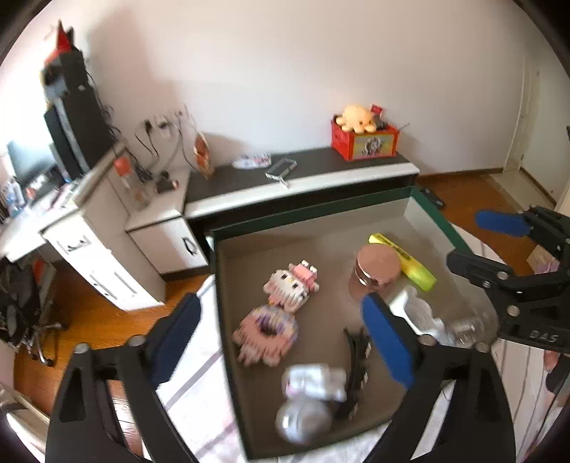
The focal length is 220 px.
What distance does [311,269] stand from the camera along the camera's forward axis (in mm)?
228

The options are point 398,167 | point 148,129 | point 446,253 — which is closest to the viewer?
point 446,253

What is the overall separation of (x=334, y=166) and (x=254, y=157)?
410mm

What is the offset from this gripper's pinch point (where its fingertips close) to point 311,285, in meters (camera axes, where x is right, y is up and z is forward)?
(0.033, -0.019, 0.091)

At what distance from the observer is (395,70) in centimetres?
86.4

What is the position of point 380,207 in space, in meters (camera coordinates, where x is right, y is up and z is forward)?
(0.136, 0.036, 0.273)

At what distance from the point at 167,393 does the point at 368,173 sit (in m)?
1.04

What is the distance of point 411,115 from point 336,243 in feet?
4.52

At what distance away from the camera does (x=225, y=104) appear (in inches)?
34.97

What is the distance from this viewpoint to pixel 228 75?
2.582 feet

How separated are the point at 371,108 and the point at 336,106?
0.754ft

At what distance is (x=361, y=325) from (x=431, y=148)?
5.643 feet

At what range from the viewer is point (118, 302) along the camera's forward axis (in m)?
0.90

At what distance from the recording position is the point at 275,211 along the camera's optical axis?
0.93 meters

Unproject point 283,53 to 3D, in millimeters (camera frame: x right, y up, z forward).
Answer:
(18, 833, 760)

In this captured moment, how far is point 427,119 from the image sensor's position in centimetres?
112.0

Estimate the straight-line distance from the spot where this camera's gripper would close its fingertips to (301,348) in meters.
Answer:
0.10

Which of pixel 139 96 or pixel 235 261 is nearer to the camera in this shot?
pixel 235 261

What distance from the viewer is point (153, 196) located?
91.0 cm

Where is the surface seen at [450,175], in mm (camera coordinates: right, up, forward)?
(1605, 554, 1540)

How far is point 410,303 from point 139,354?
0.20 metres

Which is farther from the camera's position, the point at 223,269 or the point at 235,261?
the point at 235,261

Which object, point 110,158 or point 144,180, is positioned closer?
point 110,158

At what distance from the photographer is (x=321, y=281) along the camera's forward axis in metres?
0.24

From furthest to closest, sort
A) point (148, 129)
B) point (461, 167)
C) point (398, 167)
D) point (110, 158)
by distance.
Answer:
point (461, 167) > point (398, 167) > point (148, 129) > point (110, 158)

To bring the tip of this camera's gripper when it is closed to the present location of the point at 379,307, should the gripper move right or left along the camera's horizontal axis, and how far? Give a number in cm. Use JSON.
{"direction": "right", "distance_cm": 4.6}

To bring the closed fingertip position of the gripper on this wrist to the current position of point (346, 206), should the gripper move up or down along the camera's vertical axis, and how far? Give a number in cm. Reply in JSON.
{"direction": "up", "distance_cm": 6.8}
